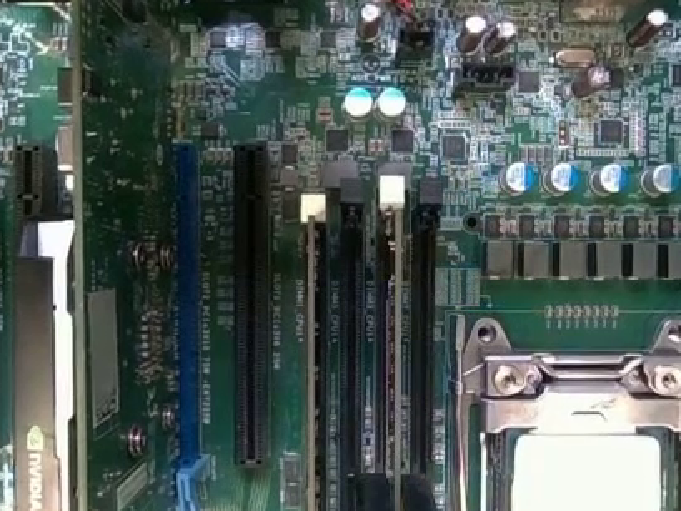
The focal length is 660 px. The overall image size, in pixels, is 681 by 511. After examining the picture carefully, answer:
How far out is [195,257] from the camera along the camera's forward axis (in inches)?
7.51

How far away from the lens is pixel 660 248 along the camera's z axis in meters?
0.18

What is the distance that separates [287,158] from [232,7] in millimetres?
47

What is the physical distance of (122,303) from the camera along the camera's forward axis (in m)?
0.14

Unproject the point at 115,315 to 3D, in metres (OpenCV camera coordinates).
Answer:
(-0.046, 0.012, 0.134)

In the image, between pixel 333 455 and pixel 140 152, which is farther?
pixel 333 455

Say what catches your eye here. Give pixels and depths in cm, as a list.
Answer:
- CPU socket (586, 445): 18.3 cm
- motherboard (478, 153): 19.1 cm

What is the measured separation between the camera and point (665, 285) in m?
0.19

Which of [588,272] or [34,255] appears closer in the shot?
[34,255]

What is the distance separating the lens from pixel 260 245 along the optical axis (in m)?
0.19

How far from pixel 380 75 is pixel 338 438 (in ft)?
0.34

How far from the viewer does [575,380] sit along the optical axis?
0.19 metres

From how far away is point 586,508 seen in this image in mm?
182

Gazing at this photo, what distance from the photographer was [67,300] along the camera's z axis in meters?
0.12

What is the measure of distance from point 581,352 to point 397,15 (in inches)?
4.36

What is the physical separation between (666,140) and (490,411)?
0.09 m

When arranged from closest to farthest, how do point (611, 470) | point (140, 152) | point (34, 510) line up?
point (34, 510) < point (140, 152) < point (611, 470)

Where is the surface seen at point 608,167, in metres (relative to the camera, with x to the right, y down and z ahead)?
(0.075, -0.024, 0.183)
